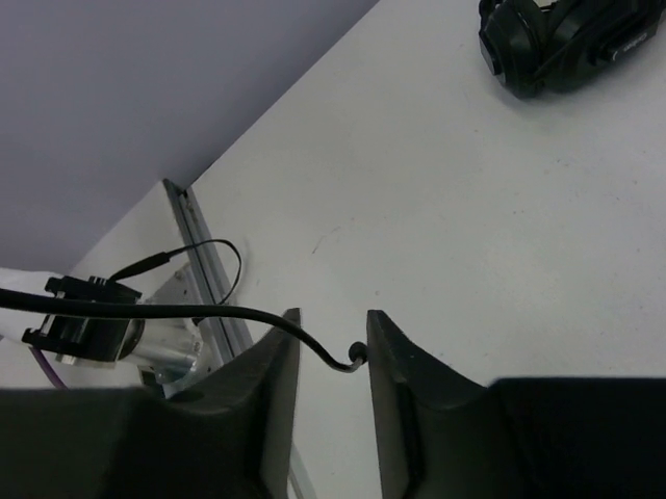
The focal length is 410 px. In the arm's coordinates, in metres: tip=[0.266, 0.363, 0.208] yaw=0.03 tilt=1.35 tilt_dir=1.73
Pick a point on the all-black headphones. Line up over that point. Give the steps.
All-black headphones: pixel (554, 46)
Spot straight below the gripper: (475, 392)
Offset right in the picture ≈ 0.121 m
Offset up in the picture ≈ 0.251 m
Picture right, in the arm's axes = (cos(yaw), sin(yaw)) = (cos(0.03), sin(0.03)) = (1.000, 0.030)
Picture up, in the arm's axes = (-sin(yaw), cos(yaw)) = (-0.030, 1.000)
Move = offset right × picture right + offset up × picture up = 0.121 × (1.000, 0.030) + 0.251 × (-0.030, 1.000) = (0.113, 0.255) m
New position = tip + move = (0.266, 0.363) + (0.113, 0.255) = (0.379, 0.618) m
Length of the move = √(0.113² + 0.255²) = 0.279 m
Lined up before the move (within 0.02 m)? 0.279 ≥ 0.02, so no
